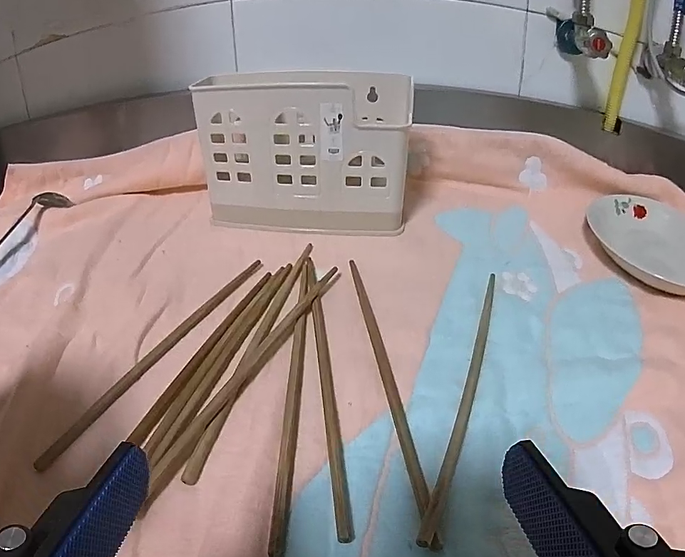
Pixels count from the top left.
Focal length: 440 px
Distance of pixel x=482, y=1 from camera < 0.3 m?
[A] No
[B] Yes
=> A
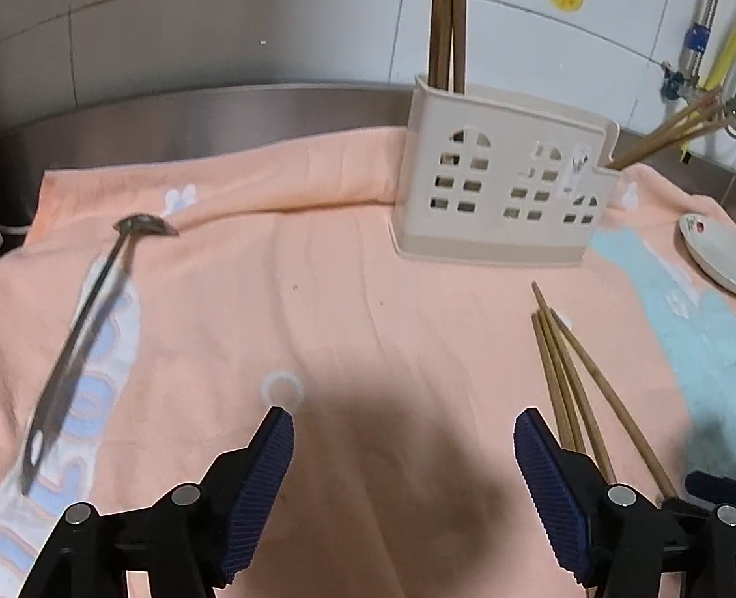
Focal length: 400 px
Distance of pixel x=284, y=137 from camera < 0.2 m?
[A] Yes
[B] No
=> B
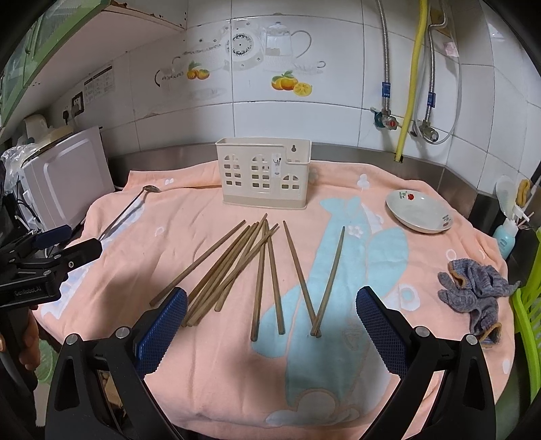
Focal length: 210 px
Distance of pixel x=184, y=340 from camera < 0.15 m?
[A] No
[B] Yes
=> A
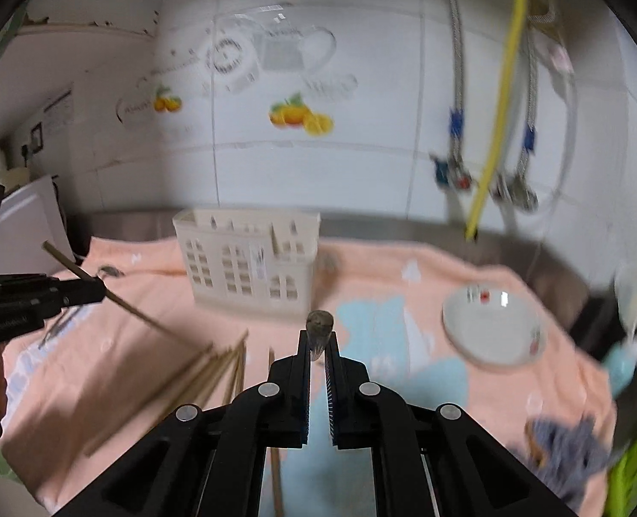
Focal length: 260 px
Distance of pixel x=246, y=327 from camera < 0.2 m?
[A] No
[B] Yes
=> A
